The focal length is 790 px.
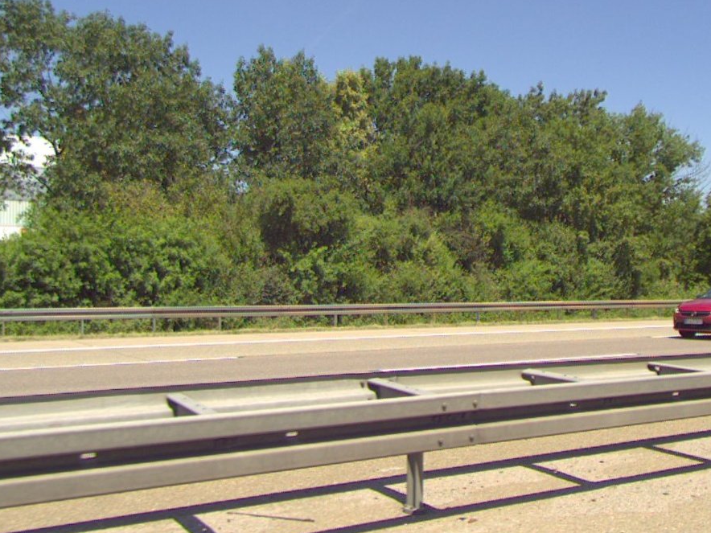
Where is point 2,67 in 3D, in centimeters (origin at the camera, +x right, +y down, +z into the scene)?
(-1542, -836, 3415)

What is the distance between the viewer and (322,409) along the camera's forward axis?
3950 millimetres

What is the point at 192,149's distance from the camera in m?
36.5

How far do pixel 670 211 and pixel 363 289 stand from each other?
34898mm

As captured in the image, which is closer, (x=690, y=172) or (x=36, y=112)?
(x=36, y=112)

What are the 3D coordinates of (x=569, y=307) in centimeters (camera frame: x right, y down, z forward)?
(921, 168, 3448)

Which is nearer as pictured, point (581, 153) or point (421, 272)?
point (421, 272)

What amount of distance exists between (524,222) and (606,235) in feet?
12.9

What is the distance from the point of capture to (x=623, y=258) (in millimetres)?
38145

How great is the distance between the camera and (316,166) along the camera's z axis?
34.4 meters

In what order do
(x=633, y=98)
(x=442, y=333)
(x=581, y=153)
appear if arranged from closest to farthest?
(x=442, y=333) < (x=581, y=153) < (x=633, y=98)

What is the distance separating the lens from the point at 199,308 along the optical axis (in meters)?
22.7

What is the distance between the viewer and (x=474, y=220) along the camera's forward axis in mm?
33241

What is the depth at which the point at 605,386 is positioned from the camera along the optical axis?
5136mm

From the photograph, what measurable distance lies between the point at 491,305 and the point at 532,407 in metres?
27.3

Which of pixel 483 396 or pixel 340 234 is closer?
pixel 483 396

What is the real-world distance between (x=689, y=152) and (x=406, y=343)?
4753cm

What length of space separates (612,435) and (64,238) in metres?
20.5

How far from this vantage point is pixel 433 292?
102ft

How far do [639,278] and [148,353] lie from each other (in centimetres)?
3031

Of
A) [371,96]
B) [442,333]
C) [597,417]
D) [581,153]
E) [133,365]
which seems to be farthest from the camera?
[371,96]

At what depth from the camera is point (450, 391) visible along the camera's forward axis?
5.26m

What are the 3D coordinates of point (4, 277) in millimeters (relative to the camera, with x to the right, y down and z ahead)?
(-10152, 319, 22668)
